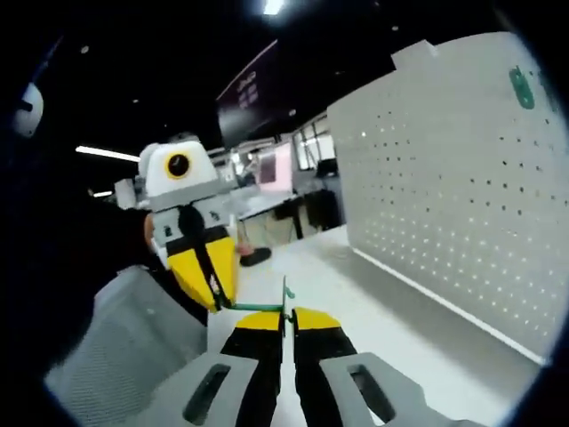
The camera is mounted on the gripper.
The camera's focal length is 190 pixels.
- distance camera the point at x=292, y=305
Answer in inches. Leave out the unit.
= 13
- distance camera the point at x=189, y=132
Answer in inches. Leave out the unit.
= 145
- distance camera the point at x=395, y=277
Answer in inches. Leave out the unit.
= 13
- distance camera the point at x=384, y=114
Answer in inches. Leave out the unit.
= 10
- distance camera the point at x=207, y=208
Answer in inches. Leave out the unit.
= 7
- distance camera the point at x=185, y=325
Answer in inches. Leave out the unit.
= 10
